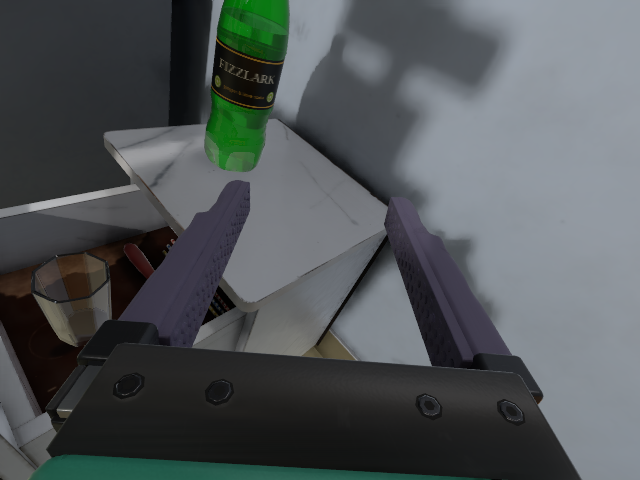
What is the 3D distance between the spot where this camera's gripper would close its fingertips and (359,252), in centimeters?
41.3

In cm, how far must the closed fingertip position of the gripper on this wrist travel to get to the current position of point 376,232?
37.8

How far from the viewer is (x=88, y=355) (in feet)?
0.217

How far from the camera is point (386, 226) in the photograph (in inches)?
6.46

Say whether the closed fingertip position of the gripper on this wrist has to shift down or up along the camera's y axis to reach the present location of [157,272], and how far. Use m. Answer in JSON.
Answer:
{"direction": "down", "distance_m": 0.029}

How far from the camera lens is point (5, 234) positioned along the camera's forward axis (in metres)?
0.437

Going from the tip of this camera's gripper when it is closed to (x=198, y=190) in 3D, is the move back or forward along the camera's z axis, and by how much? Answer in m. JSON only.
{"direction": "forward", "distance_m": 0.292}

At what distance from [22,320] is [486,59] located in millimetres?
740

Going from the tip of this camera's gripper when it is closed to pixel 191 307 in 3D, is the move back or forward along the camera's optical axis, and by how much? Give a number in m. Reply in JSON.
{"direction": "back", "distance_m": 0.080}

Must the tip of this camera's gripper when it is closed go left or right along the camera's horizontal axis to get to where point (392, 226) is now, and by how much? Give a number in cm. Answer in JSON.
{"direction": "right", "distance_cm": 3.5}

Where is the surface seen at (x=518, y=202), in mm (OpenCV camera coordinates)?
(297, -56, 475)

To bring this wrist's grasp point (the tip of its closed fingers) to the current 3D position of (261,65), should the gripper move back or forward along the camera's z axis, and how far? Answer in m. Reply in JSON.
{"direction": "forward", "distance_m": 0.241}

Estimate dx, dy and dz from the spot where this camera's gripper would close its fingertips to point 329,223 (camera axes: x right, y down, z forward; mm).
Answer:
(16, -7, 340)

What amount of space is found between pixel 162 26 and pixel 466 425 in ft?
3.010

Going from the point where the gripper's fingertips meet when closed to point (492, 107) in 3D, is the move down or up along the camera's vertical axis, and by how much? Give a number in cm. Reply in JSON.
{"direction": "up", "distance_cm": 17.3}

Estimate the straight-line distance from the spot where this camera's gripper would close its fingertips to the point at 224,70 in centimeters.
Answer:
34.3

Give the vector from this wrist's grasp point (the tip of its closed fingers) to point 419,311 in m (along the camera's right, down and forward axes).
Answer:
(0.035, 0.044, -0.058)

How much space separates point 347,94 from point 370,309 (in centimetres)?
47.0

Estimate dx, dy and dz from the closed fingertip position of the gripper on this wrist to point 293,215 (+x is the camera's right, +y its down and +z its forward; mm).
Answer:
(-41, -19, 324)

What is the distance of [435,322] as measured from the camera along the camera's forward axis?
0.315 feet
